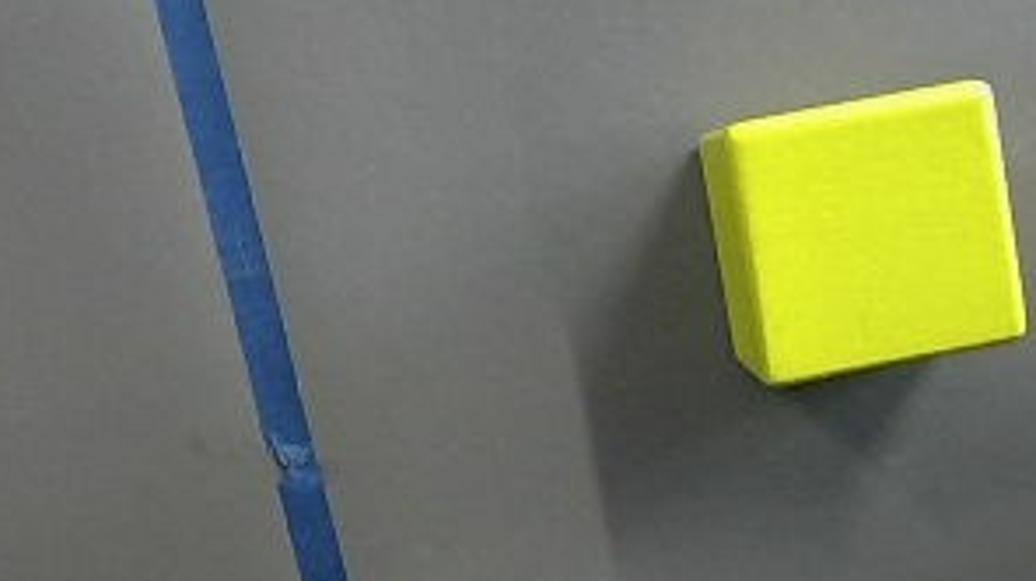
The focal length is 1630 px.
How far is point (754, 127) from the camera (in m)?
0.296
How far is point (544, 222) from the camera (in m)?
0.344
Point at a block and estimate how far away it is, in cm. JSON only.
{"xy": [862, 215], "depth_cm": 29.8}
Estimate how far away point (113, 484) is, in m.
0.347
